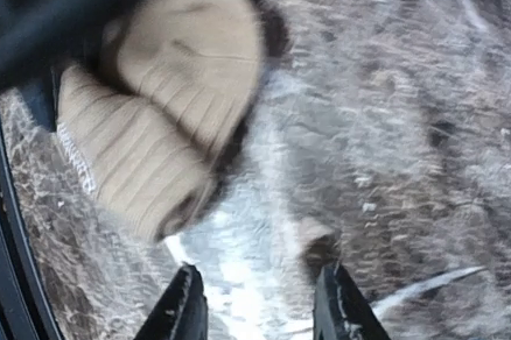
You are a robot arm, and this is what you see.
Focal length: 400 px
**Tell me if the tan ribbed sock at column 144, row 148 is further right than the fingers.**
No.

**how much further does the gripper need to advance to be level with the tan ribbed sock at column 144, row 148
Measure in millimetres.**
~51 millimeters.

